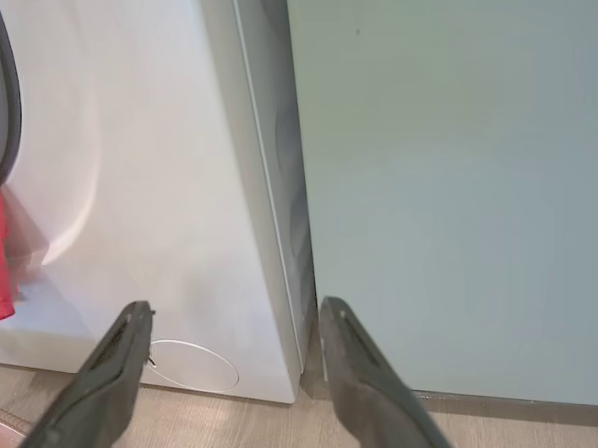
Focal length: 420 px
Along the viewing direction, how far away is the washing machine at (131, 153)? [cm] 25.0 centimetres.
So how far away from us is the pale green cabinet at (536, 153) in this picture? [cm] 23.3 centimetres.
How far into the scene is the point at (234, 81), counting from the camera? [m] 0.222 metres.
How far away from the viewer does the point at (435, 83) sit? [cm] 21.3 centimetres.
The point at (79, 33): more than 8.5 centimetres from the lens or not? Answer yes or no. Yes.
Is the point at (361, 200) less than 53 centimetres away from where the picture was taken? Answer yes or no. Yes.
